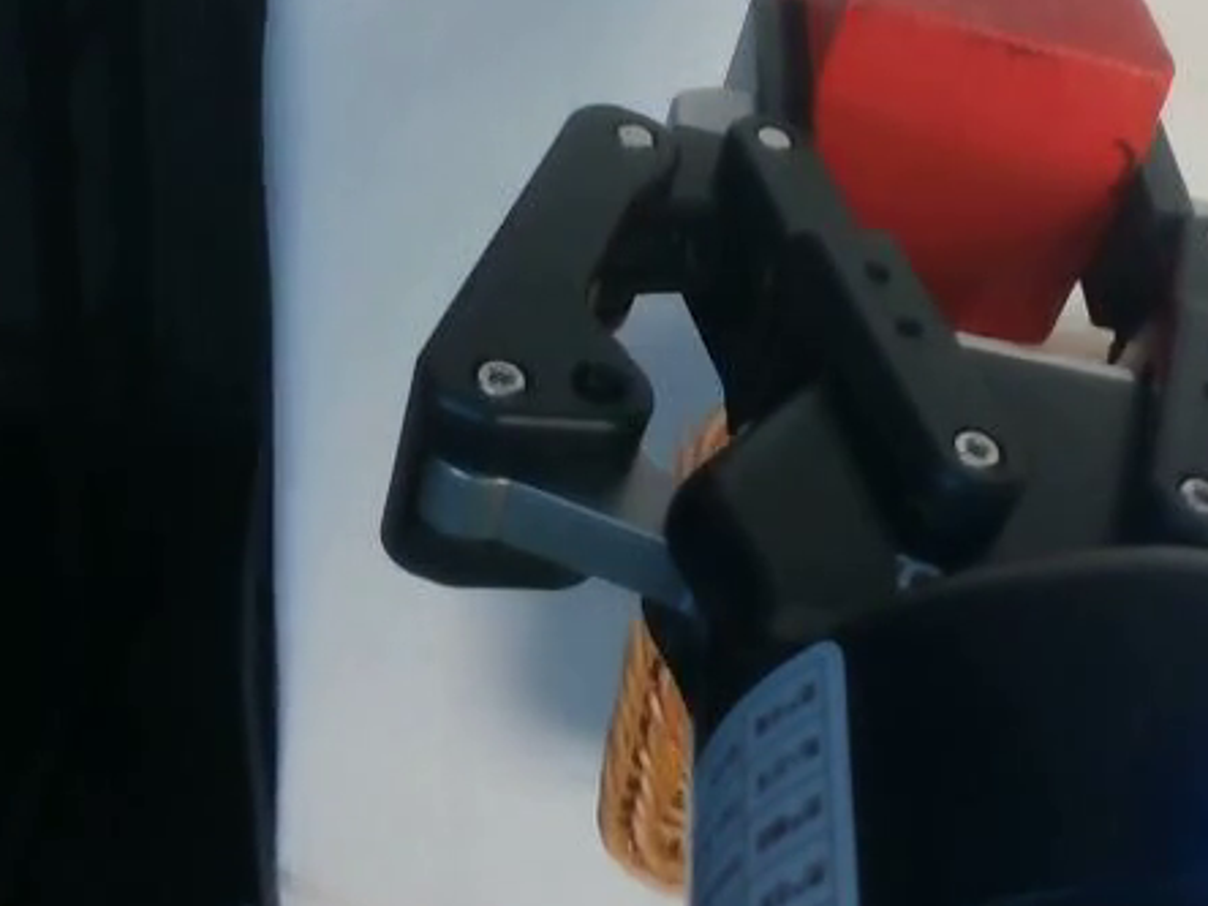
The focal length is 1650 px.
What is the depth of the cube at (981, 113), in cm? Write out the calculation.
True span ≈ 4.4 cm
Edges: (811, 65), (1140, 159)
Apparent span = √((1140 - 811)² + (159 - 65)²) = 342 px
Distance = focal length · true span / apparent span = 1650 · 4.4 / 342 = 21.2 cm
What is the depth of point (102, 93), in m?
1.222
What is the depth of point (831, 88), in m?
0.204
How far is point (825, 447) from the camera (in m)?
0.148
